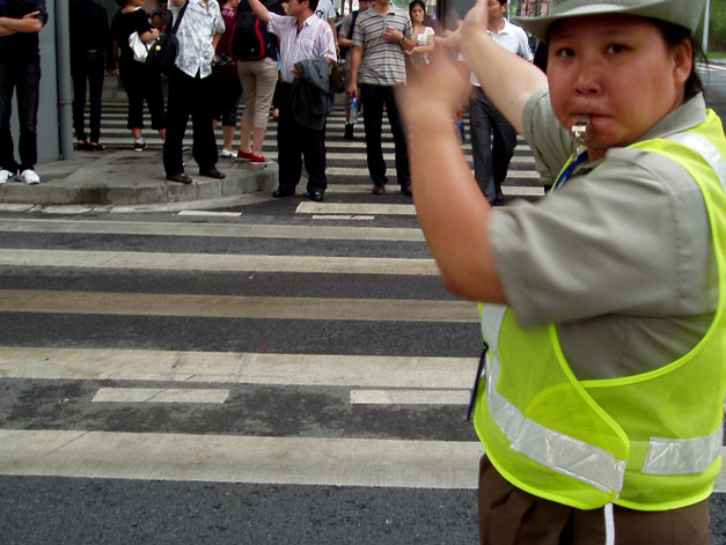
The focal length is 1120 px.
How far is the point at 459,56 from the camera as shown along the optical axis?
2141mm

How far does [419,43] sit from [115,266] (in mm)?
4225

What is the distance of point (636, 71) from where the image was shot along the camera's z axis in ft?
5.47

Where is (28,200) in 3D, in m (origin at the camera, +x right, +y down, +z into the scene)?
(-2.92, -0.63, 9.82)

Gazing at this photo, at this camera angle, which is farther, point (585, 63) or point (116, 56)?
point (116, 56)

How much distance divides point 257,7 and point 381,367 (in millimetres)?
5855

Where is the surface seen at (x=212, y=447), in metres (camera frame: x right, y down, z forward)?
(-0.60, 0.69, 4.44)

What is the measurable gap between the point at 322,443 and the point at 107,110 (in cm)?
1530

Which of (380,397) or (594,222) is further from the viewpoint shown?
(380,397)

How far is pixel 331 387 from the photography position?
17.0ft

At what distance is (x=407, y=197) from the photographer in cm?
1062

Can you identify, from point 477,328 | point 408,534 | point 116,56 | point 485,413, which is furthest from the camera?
point 116,56

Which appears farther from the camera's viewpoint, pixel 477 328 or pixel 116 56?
pixel 116 56

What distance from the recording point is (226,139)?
482 inches

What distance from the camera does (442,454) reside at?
4.37 metres

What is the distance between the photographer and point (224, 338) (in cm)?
591

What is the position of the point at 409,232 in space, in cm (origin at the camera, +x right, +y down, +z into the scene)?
(37, -32, 892)

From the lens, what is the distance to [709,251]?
5.13 ft

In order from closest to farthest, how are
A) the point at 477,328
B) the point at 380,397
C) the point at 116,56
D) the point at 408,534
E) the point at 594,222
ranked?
the point at 594,222 < the point at 408,534 < the point at 380,397 < the point at 477,328 < the point at 116,56

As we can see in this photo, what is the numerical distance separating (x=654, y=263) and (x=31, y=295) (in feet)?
18.8

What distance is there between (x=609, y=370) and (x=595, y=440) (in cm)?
12

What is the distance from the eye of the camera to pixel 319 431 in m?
4.63

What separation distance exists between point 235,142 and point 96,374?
9.14m
